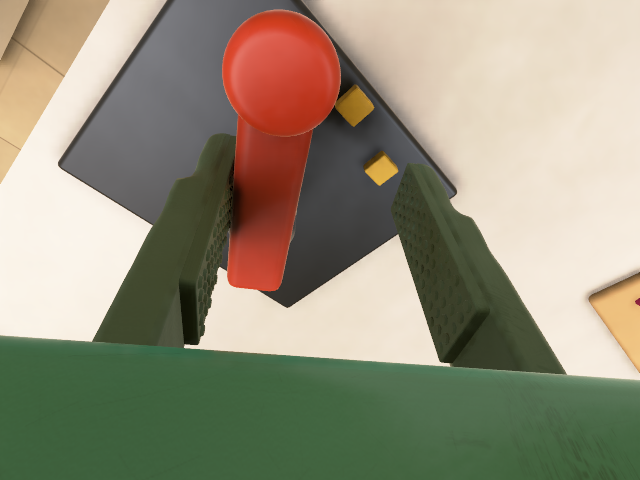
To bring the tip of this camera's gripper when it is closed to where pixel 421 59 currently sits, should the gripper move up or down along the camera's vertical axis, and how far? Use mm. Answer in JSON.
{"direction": "up", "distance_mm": 47}

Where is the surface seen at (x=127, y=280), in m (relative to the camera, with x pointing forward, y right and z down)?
(0.069, -0.037, 0.008)

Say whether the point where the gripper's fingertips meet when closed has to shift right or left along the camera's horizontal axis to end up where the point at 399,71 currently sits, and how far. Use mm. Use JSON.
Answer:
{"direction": "right", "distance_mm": 34}

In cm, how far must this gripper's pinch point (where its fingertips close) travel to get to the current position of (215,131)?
5.4

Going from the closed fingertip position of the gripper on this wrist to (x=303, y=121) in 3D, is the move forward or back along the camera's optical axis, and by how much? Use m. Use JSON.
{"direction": "back", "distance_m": 0.060}

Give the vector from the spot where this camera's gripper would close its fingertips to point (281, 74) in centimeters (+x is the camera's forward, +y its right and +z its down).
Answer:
(-6.7, -0.8, -0.6)

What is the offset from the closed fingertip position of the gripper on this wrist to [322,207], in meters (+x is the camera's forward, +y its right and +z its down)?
(0.047, 0.001, 0.012)

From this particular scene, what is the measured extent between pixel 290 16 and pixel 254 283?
0.085 m

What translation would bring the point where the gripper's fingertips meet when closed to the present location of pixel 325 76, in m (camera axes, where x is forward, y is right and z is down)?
(-0.066, 0.001, -0.006)

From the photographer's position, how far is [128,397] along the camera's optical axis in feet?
0.135

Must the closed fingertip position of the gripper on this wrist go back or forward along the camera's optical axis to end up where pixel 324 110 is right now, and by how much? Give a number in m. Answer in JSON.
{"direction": "back", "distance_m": 0.061}

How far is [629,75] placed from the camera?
161mm

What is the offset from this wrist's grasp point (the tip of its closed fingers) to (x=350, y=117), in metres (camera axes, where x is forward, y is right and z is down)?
(0.010, 0.013, -0.023)

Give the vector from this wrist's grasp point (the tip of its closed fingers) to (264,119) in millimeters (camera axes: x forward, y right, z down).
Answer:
(-61, -13, 2)

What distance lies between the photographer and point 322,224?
19.7cm

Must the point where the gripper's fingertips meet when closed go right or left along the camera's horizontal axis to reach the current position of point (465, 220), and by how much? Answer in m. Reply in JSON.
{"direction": "right", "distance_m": 0.043}

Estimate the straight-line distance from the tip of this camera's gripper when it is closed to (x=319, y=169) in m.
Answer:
0.033

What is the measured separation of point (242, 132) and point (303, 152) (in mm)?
17

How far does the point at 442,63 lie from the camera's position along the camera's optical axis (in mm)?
155

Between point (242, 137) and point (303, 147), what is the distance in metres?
0.016
